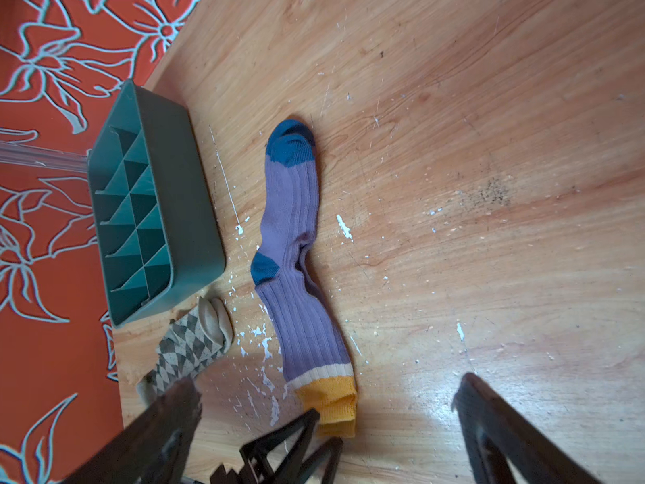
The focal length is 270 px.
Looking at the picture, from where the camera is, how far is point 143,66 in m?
0.560

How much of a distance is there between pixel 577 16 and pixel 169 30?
1.987 ft

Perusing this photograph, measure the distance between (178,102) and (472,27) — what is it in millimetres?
474

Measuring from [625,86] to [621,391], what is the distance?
180 mm

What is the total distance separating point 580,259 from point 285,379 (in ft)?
0.974

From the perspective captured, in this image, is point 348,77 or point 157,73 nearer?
point 348,77

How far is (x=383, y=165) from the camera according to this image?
260mm

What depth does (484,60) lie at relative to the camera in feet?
0.676

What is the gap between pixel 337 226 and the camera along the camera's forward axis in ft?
0.969

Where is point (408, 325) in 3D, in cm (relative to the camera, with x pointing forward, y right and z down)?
(24.9, 8.0, 7.2)

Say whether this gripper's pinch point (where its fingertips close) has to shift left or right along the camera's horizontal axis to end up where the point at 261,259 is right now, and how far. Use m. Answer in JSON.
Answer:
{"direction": "left", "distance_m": 0.080}

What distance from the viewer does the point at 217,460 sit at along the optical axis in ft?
1.444

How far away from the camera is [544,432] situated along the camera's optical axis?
0.193 metres

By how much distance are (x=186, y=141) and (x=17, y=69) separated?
38.4 centimetres

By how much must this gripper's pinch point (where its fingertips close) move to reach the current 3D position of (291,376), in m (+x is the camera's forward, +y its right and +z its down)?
(0.226, -0.037, 0.098)

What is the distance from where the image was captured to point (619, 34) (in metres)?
0.162

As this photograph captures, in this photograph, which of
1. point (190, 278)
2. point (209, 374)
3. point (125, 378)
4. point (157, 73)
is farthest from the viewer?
point (125, 378)

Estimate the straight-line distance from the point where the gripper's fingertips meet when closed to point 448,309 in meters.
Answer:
0.170

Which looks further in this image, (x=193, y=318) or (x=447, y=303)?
(x=193, y=318)

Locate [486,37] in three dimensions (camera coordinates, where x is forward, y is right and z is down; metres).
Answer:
(0.205, 0.129, -0.150)

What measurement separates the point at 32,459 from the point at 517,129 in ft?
3.270

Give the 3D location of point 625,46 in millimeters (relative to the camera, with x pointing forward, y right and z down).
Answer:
(161, 190, -114)

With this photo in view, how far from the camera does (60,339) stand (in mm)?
677

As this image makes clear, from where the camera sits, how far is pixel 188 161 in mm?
420

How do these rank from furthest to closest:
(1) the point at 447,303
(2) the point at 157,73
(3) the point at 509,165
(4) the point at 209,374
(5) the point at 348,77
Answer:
(2) the point at 157,73
(4) the point at 209,374
(5) the point at 348,77
(1) the point at 447,303
(3) the point at 509,165

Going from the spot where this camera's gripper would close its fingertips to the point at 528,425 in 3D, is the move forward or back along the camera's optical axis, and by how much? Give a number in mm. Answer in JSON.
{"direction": "back", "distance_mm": 26}

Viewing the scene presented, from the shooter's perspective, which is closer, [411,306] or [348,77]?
[411,306]
